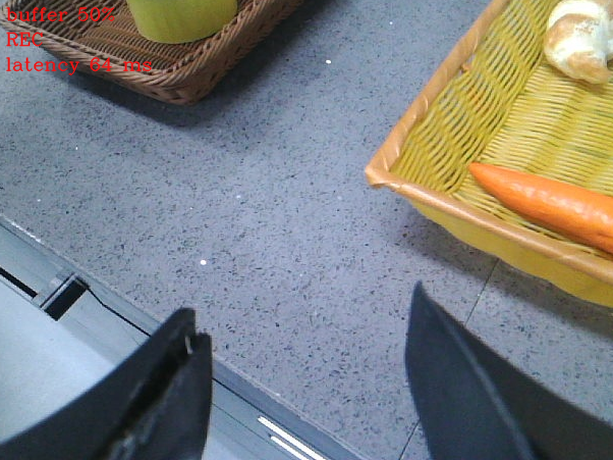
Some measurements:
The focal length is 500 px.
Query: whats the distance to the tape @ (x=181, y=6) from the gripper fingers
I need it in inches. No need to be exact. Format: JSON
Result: {"result_in": 17}
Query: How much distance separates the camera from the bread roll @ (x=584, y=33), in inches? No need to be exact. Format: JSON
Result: {"result_in": 16}
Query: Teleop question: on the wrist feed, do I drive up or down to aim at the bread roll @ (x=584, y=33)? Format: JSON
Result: {"result": "up"}
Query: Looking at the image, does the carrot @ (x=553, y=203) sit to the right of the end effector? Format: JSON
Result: {"result": true}
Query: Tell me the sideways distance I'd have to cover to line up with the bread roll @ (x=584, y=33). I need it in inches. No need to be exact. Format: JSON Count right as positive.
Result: {"right_in": 9}
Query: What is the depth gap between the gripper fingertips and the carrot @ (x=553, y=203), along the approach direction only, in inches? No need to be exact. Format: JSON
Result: {"result_in": 8}
